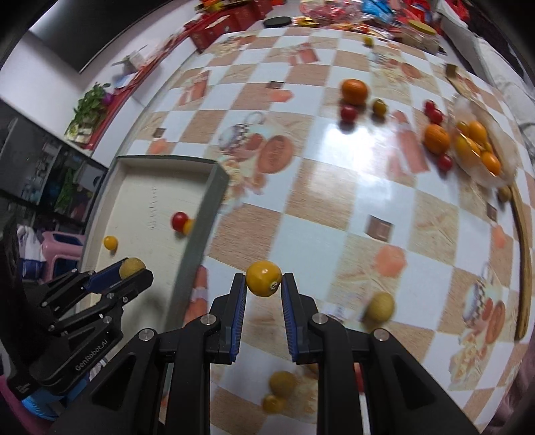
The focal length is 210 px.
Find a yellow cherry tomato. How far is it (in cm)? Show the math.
Location: (262, 275)
Edges: (254, 294), (271, 262)
Apparent span = sqrt((271 - 254)**2 + (294 - 262)**2) = 36 px
Real span ~ 2.1 cm
Distance = focal length * real span / apparent span = 210 * 2.1 / 36 = 12.2 cm
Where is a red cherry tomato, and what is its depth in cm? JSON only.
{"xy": [179, 218], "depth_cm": 20.6}
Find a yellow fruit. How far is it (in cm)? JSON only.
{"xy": [283, 382], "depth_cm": 14.0}
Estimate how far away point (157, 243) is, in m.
0.227
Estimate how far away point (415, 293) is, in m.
0.144
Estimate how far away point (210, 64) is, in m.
0.317
